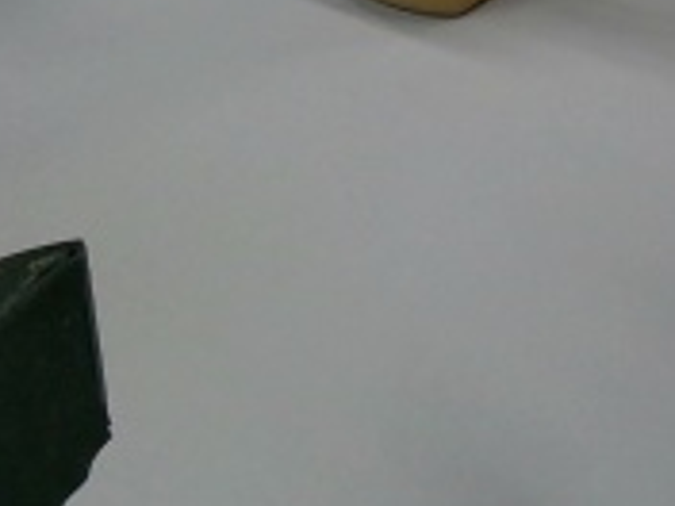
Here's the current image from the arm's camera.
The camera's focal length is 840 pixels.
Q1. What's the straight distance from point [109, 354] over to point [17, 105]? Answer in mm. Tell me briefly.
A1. The direct distance between point [109, 354] and point [17, 105] works out to 153 millimeters.

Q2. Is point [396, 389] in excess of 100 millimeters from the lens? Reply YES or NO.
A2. YES

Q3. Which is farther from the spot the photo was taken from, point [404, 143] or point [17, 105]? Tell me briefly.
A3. For point [404, 143] versus point [17, 105], the deeper object is point [17, 105].

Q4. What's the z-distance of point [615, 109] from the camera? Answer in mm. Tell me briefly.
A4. Point [615, 109] lies at roughly 253 millimeters from the camera.

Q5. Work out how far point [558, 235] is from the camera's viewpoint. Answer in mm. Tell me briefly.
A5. Point [558, 235] is at a depth of 218 millimeters.

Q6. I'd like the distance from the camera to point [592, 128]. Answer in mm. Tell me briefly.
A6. The distance between the lens and point [592, 128] is 249 millimeters.

